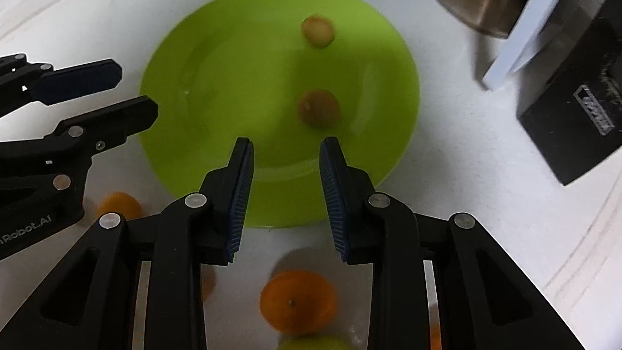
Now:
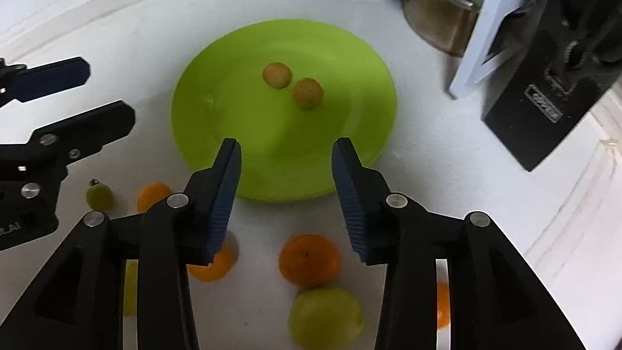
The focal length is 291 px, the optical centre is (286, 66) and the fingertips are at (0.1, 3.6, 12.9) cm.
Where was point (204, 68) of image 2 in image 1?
[186, 41]
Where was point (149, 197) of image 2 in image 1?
[109, 210]
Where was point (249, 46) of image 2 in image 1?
[239, 15]
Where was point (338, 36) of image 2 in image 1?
[347, 4]
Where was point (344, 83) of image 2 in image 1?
[353, 64]
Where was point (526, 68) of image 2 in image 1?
[577, 63]
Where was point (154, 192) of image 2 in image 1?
[115, 202]
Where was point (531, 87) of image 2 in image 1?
[582, 89]
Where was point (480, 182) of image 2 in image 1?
[512, 199]
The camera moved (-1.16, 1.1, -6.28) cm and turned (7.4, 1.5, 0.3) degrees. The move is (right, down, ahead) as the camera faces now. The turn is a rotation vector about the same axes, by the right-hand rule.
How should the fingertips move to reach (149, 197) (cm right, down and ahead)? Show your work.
Same point in image 1: (109, 210)
Lens distortion: too large to triangulate
Depth ≈ 19.5 cm
Right of the camera ≈ -10.9 cm
Down from the camera ≈ 10.4 cm
Offset = (right, down, depth) − fingertips = (-10.9, 10.4, 19.5) − (0.1, 3.6, 12.9) = (-11.0, 6.8, 6.6) cm
If I closed now, would that point be between the fingertips? no
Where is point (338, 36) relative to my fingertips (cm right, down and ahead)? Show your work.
Same point in image 1: (347, 4)
Lens distortion: small
Corrected for the turn = (347, 4) rotated by (-7.4, -1.5, -0.3) degrees = (338, 42)
Disparity in y = 42 − 36 = 6 px, too small to triangulate
Depth ≈ 32.6 cm
Right of the camera = (x − centre x) × depth ÷ focal length = (338 − 286) × 32.6 ÷ 291 = 5.8 cm
Down from the camera = (y − centre y) × depth ÷ focal length = (36 − 66) × 32.6 ÷ 291 = -3.4 cm
Offset = (right, down, depth) − fingertips = (5.8, -3.4, 32.6) − (0.1, 3.6, 12.9) = (5.7, -7.0, 19.7) cm
If I closed now, would that point be between the fingertips? no
